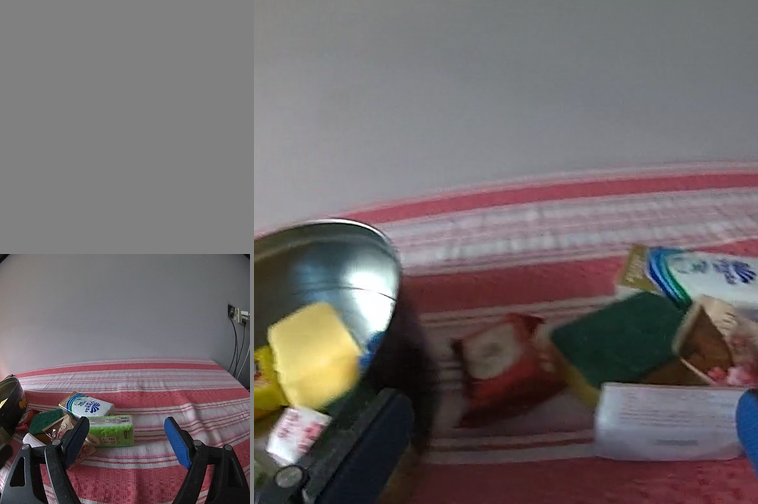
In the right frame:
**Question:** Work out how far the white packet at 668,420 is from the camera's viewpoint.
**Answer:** roughly 131 millimetres

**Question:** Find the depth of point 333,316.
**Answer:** roughly 228 millimetres

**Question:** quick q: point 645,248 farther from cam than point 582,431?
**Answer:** yes

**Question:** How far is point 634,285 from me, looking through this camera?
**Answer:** roughly 222 millimetres

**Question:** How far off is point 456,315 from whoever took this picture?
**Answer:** roughly 265 millimetres

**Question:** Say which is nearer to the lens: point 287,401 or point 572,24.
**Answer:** point 287,401

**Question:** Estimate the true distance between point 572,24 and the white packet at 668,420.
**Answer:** roughly 421 millimetres

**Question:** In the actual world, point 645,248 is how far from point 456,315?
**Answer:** roughly 136 millimetres

